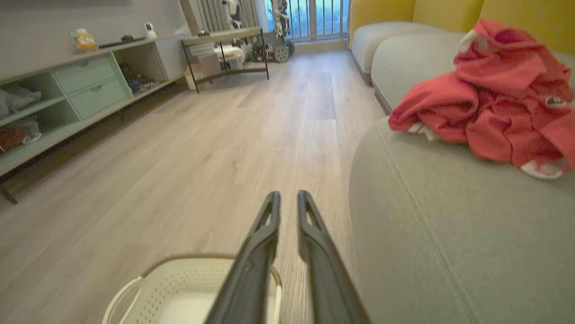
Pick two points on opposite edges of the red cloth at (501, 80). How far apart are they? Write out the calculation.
True size ≈ 16.1 cm
Edges: (477, 156), (518, 29)
Apparent size = √((518 - 477)² + (156 - 29)²) = 133 px
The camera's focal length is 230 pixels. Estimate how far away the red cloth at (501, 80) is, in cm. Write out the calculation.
Distance = focal length × true size / apparent size = 230 × 16.1 / 133 = 27.8 cm
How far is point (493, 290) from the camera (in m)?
0.186
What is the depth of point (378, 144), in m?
0.428
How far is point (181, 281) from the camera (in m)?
0.505
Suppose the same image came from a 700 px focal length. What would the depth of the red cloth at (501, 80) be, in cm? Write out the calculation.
Distance = focal length × true size / apparent size = 700 × 16.1 / 133 = 84.7 cm
